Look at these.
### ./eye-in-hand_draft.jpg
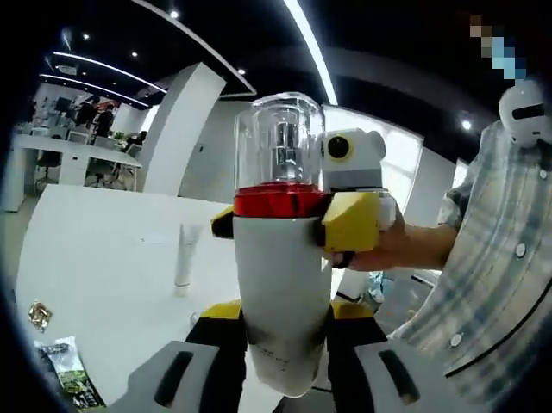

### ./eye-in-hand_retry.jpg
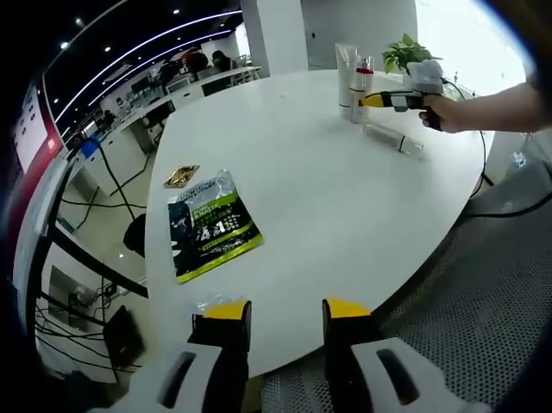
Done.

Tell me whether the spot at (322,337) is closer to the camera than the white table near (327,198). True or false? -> True
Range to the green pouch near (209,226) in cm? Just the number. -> 21.7
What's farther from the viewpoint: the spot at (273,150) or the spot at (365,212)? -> spot at (273,150)
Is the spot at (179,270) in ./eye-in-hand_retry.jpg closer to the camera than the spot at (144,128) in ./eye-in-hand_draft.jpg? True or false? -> True
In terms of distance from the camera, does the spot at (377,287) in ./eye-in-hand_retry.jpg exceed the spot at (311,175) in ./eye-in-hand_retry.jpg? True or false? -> False
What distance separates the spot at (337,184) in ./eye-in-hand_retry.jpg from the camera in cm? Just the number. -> 23.5
